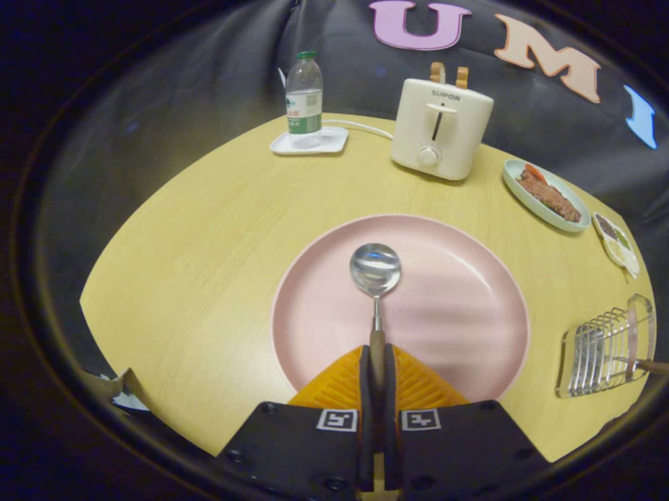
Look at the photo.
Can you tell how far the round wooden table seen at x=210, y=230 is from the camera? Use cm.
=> 27.6 cm
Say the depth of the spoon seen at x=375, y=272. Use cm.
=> 19.9 cm
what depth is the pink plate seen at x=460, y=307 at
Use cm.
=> 17.8 cm
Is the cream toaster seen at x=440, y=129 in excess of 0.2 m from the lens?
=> yes
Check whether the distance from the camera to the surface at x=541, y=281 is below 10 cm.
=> no
